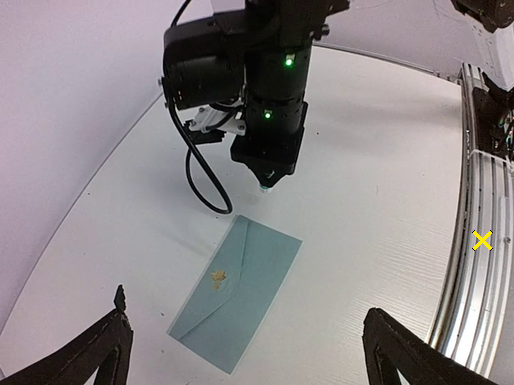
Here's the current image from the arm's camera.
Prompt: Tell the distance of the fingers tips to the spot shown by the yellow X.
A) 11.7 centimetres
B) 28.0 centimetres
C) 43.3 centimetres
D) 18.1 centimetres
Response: C

